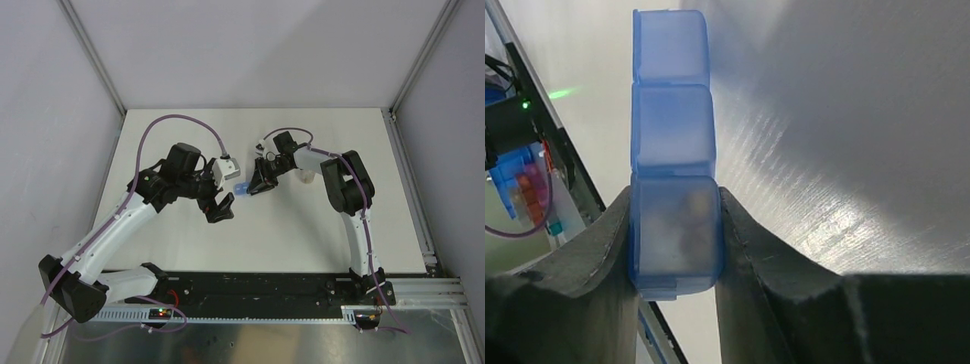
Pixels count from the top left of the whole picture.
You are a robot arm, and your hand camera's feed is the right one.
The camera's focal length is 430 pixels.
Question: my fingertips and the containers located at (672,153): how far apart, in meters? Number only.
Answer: 0.040

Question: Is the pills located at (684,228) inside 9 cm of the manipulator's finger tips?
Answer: Yes.

